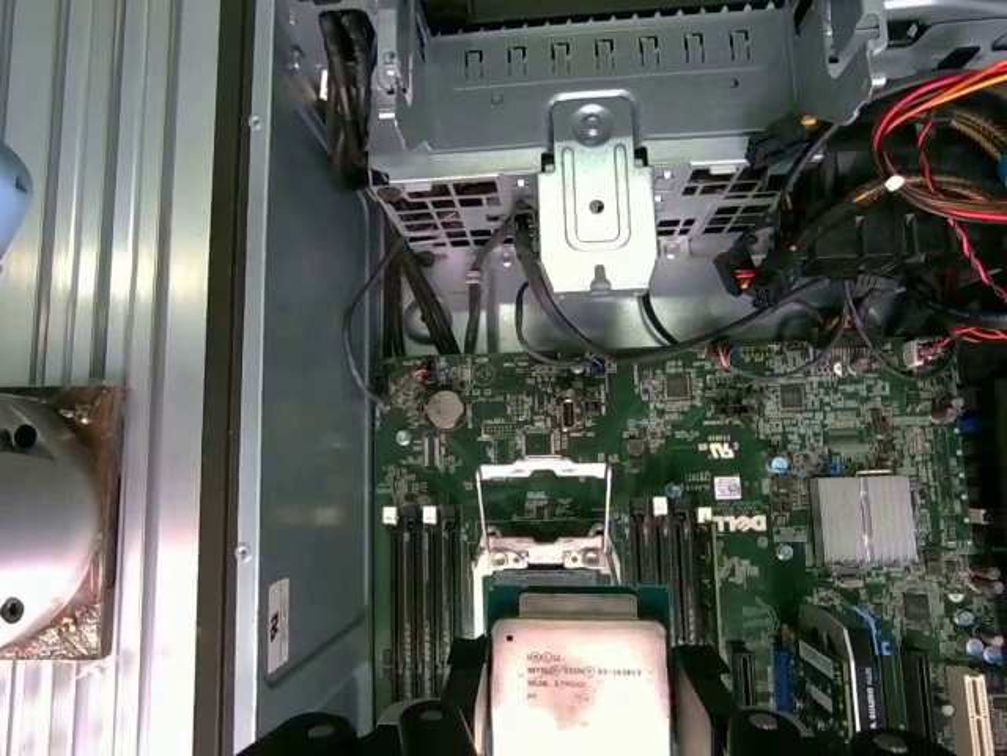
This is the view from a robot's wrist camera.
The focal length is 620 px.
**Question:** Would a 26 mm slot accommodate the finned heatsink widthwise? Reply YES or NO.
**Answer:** NO

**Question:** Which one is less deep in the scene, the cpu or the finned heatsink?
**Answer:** the cpu

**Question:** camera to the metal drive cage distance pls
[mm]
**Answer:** about 259 mm

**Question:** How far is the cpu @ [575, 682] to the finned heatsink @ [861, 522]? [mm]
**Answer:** about 226 mm

